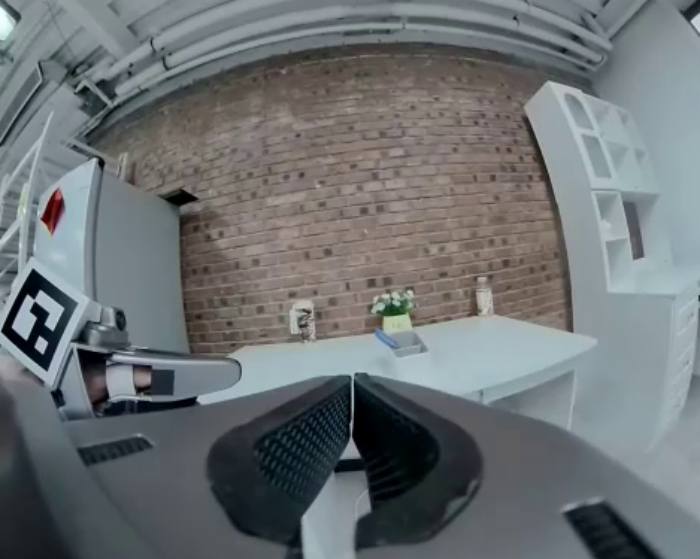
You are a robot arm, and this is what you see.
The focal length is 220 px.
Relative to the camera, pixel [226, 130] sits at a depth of 105.9 cm.
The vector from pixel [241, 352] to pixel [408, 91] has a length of 162.3 cm.
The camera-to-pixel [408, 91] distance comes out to 102.4 cm.
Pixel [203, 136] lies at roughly 106.4 cm from the camera.
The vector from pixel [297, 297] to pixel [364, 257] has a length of 36.7 cm.
